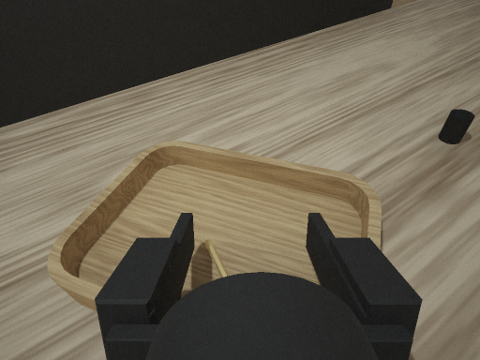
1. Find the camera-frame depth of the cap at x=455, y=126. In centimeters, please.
22.1
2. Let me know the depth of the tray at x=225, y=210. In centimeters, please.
19.0
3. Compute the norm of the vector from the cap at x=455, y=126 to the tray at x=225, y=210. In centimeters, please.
19.3
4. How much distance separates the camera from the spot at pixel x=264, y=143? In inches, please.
9.7
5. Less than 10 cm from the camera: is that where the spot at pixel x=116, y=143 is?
No.
